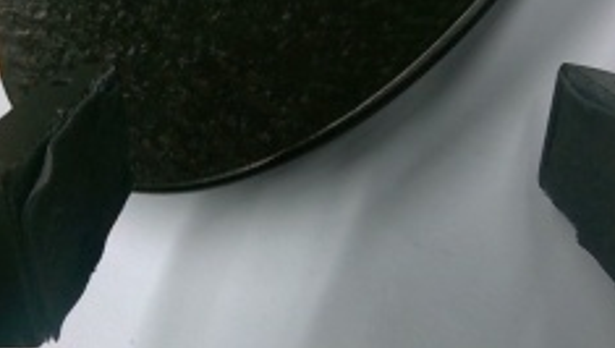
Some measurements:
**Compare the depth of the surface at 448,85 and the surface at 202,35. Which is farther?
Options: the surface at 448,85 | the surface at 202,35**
the surface at 202,35

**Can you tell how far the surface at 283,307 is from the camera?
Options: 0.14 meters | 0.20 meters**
0.14 meters

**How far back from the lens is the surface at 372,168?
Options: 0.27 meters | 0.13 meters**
0.13 meters

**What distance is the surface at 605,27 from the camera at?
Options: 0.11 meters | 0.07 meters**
0.11 meters

